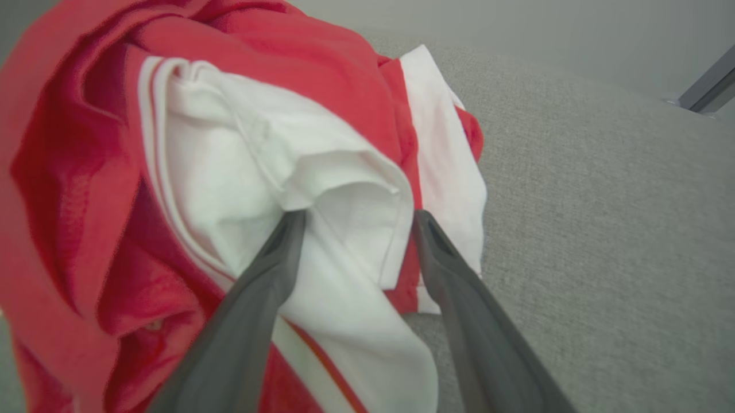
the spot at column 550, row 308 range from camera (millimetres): 126
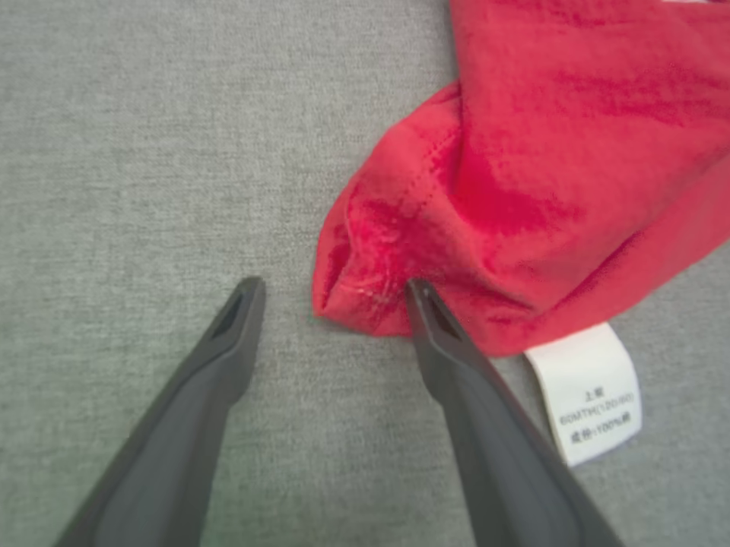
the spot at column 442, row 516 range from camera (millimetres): 91
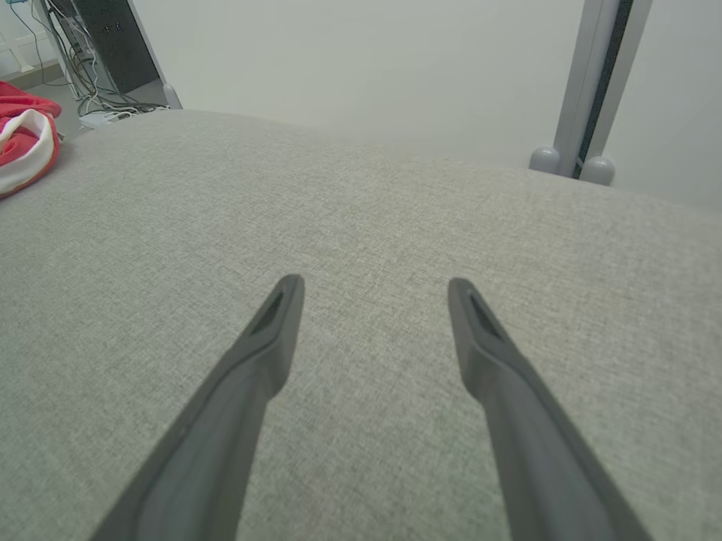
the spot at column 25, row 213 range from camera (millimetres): 278
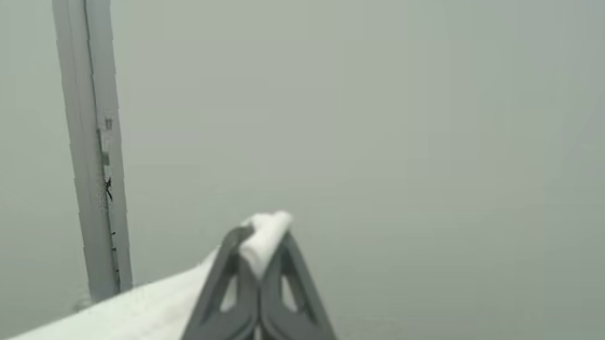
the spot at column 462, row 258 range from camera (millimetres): 690
